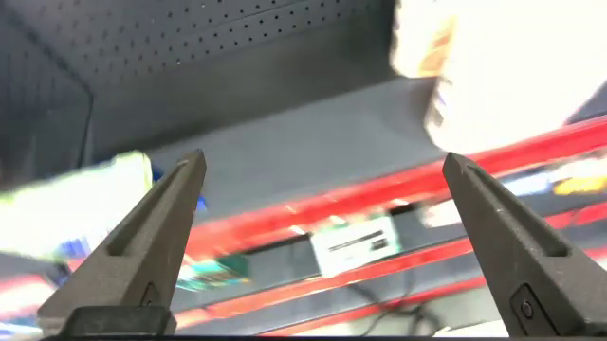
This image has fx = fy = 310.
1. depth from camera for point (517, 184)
It's roughly 723 millimetres from the lens.
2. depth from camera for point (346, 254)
It's roughly 664 millimetres from the lens.
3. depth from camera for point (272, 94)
It's roughly 447 millimetres from the lens.
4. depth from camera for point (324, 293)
It's roughly 997 millimetres from the lens.
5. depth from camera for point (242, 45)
It's roughly 505 millimetres from the lens.
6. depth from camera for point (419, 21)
It's roughly 349 millimetres from the lens.
